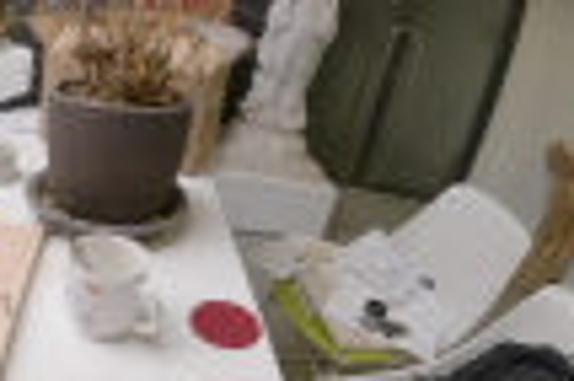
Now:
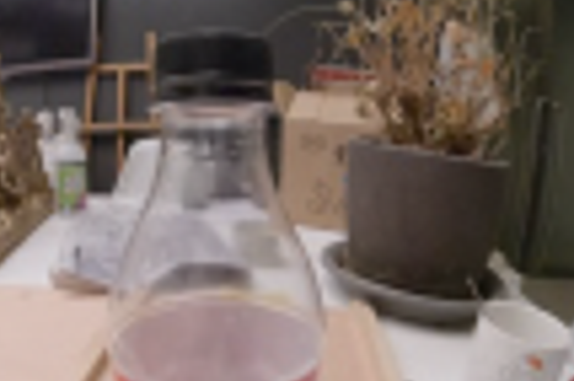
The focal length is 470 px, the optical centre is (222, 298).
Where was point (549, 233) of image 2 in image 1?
[389, 153]
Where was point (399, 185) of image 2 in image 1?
[69, 129]
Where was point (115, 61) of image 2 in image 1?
out of view
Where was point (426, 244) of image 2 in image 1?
[91, 177]
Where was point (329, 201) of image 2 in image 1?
hidden
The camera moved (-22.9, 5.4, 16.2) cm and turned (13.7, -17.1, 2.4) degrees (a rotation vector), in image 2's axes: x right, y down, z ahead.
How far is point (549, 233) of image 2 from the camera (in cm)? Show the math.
Match in image 1: (389, 153)
Lens distortion: too large to triangulate
Depth ~ 284.0 cm
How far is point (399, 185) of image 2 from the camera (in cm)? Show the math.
Match in image 1: (69, 129)
Lens distortion: too large to triangulate
Depth ~ 49.7 cm
